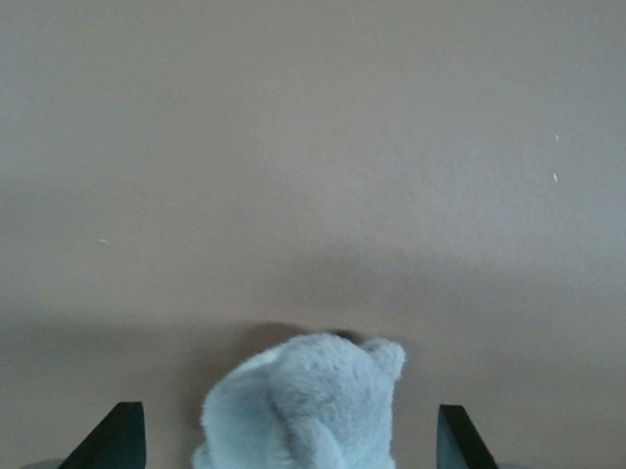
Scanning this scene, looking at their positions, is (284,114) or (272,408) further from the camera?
(284,114)

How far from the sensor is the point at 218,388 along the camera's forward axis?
0.230m

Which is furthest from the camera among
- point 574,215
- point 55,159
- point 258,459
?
point 574,215

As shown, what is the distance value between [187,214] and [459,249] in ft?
0.518

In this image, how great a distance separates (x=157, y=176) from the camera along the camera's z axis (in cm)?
25.0

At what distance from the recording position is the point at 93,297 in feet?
0.809

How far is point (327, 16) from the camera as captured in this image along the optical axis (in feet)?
0.871

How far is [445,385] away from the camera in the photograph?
30.0 centimetres

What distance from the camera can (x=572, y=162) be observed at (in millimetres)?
311

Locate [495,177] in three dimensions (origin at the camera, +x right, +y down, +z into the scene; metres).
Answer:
(0.110, -0.034, 0.298)

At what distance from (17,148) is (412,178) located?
0.202 m

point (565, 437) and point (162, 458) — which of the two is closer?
point (162, 458)

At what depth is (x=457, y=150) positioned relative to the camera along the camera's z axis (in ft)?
0.952

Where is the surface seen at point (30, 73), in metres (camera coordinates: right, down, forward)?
(-0.131, -0.075, 0.233)

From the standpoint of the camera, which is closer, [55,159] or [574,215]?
[55,159]

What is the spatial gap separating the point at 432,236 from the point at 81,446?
0.712 feet

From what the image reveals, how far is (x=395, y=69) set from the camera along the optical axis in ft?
0.910

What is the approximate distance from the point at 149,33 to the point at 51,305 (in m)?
0.141

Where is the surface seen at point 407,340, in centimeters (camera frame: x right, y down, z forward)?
(5.6, 6.2, 29.1)

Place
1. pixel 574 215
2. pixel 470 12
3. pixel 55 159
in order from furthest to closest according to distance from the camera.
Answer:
pixel 574 215
pixel 470 12
pixel 55 159

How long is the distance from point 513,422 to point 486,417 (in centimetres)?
2.1

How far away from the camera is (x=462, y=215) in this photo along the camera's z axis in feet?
0.965

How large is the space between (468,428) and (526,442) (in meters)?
0.229
